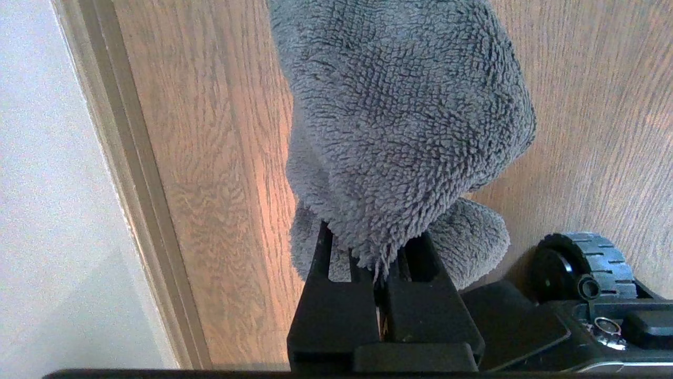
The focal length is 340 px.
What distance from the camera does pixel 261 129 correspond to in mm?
477

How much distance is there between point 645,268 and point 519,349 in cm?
39.4

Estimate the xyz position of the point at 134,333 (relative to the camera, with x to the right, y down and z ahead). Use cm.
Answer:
(-28.1, 19.2, 46.7)

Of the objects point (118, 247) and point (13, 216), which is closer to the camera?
point (13, 216)

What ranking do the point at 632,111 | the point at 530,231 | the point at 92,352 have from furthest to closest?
1. the point at 530,231
2. the point at 632,111
3. the point at 92,352

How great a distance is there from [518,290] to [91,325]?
0.574 m

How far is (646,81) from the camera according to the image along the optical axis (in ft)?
1.451

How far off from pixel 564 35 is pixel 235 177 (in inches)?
18.61

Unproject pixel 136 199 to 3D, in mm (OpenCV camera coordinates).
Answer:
(-273, 7, 461)

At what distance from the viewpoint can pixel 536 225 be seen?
536 mm

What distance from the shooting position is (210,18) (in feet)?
1.354

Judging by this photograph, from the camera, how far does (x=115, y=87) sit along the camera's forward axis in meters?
0.412

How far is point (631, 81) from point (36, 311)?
2.371 ft

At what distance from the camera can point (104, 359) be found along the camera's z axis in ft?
1.341

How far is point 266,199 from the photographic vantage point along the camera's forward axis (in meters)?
0.526

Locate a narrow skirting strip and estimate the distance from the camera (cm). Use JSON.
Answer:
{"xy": [137, 173], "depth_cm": 45.9}

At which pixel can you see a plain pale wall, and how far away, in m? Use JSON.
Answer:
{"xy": [48, 210], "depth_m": 0.330}

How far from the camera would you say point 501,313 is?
1.461 feet

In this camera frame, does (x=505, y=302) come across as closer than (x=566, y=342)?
No
